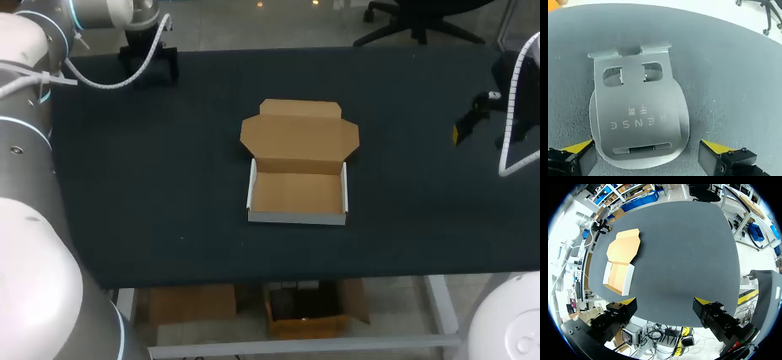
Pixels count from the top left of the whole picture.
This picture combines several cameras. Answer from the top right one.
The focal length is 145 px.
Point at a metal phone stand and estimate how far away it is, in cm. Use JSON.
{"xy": [638, 115], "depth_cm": 10.1}
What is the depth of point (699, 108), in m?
0.126
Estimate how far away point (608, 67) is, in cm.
10.6
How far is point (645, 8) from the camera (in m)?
0.138
